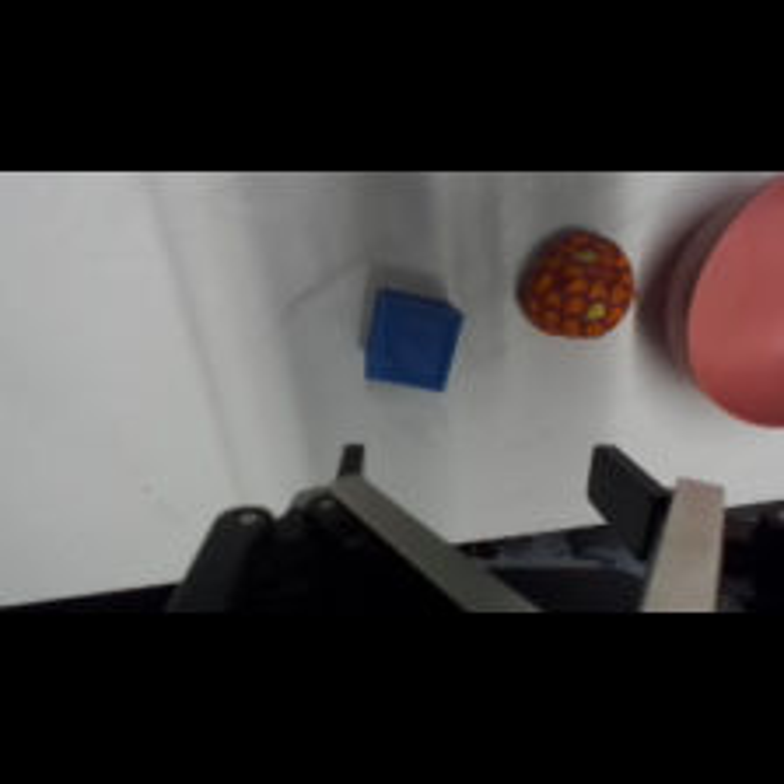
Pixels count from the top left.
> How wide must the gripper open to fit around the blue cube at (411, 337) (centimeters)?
5.4 cm.
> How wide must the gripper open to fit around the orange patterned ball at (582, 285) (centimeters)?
6.3 cm.
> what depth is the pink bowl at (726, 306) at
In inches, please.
12.9 in.
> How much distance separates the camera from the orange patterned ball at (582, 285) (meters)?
0.271 m.
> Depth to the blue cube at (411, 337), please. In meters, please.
0.280 m.
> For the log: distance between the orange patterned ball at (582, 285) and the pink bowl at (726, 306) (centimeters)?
14.7 cm.
